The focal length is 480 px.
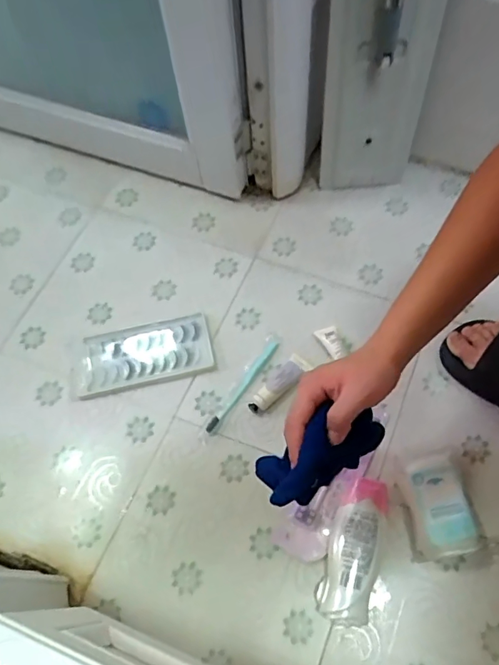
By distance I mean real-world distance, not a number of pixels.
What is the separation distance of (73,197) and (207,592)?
0.690 metres

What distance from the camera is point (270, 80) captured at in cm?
68.1

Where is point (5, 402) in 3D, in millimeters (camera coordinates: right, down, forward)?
(-349, 103, 710)

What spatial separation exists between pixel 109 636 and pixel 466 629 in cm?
42.7

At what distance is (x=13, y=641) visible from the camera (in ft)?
0.834

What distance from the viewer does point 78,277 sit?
2.639 ft

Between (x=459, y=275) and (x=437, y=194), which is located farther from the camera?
(x=437, y=194)

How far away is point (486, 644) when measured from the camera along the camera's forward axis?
516 millimetres

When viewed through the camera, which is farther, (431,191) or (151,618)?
(431,191)

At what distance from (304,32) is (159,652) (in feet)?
2.346

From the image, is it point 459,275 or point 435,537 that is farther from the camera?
point 435,537

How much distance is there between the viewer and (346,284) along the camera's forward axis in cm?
76.7

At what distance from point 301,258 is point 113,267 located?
302 millimetres

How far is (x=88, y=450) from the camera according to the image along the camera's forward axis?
66.8 centimetres

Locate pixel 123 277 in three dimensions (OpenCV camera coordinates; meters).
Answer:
(-0.199, -0.085, 0.800)

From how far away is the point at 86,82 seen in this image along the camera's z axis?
2.815 ft

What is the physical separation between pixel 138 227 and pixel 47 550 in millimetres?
509

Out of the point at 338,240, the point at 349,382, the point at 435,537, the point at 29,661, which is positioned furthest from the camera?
the point at 338,240

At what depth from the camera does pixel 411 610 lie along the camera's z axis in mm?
543

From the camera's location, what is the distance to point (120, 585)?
1.916 feet

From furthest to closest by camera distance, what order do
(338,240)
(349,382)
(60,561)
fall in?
(338,240) → (60,561) → (349,382)

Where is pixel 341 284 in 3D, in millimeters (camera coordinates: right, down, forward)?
(147, -74, 767)

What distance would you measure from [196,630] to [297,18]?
2.504 ft
